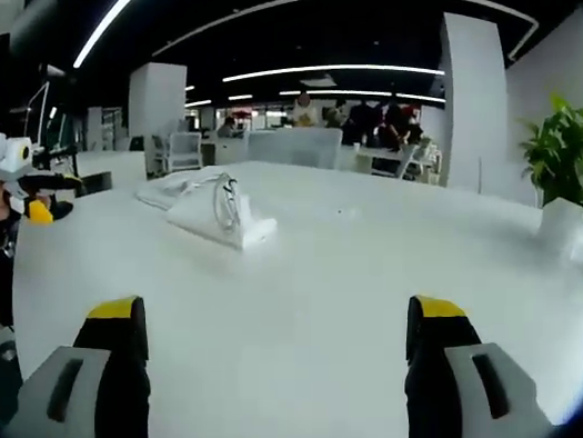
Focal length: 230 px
In this picture, how far from the camera is the strip at (260,231) (centimeters)? Digits only.
38.6
Tell me the distance from the viewpoint to the surface at (291,300). Use centimeters. Digits only.
25.8
Give me the depth of the surface at (287,332). Use centimeters. Digits only.
21.1
